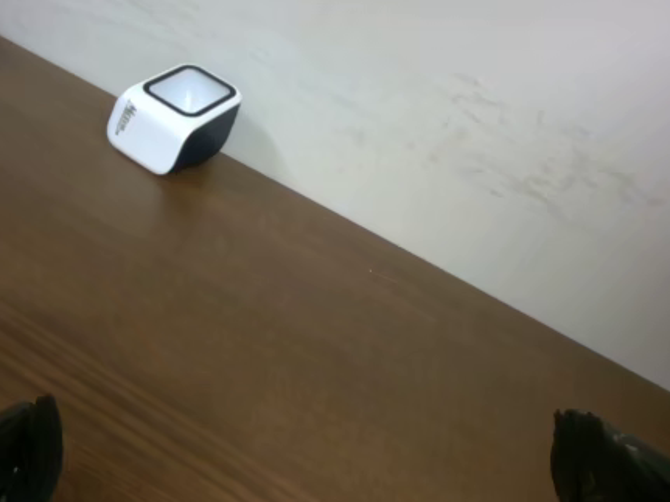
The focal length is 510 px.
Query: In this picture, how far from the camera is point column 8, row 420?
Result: ~8.0 cm
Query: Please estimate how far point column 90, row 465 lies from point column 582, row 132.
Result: ~56.2 cm
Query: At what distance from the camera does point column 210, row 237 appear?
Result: ~46.3 cm
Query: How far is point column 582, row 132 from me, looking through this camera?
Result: ~57.1 cm
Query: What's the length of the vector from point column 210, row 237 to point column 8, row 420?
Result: ~39.0 cm
